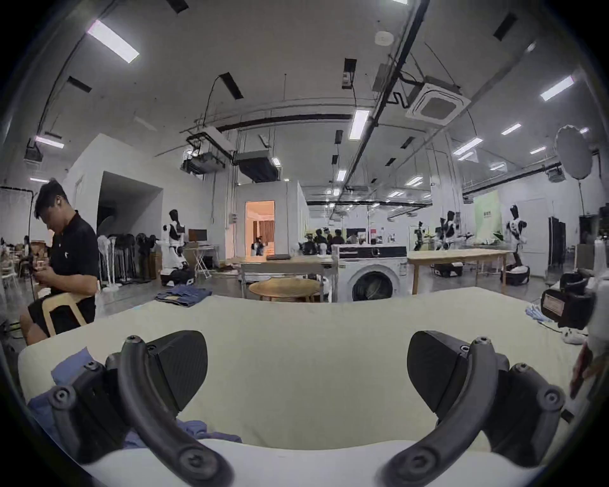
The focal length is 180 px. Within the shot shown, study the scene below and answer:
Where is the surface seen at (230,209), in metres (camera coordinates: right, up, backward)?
(-2.596, 1.201, -5.922)

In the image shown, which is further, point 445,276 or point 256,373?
point 445,276

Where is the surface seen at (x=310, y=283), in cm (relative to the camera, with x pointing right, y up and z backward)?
(6.4, -41.5, -187.3)

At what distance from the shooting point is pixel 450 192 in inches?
196.01

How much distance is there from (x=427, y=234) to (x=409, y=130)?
4.131 meters

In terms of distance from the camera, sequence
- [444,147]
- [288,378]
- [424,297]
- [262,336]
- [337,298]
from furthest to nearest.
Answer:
[444,147] > [337,298] > [424,297] > [262,336] > [288,378]

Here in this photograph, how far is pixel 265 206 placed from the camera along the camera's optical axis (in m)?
6.658

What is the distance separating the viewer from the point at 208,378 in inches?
11.90

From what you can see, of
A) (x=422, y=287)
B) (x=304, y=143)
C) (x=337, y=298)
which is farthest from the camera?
(x=304, y=143)

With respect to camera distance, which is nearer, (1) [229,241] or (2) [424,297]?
(2) [424,297]

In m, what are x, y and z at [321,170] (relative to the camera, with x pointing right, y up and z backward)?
(0.880, 3.771, -8.741)

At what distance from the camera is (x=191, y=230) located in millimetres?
4480

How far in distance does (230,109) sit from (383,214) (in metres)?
7.424

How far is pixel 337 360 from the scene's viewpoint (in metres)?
0.409

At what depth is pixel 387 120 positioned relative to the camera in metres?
5.019

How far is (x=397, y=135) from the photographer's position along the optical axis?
5.888 metres

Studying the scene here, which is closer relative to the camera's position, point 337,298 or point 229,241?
point 337,298

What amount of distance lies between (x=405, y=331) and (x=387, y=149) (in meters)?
8.939

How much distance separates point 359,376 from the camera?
0.333 metres

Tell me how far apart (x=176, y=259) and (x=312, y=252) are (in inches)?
104.29

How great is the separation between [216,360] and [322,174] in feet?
30.534

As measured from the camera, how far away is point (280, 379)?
13.21 inches

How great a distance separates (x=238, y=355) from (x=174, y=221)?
3.591m
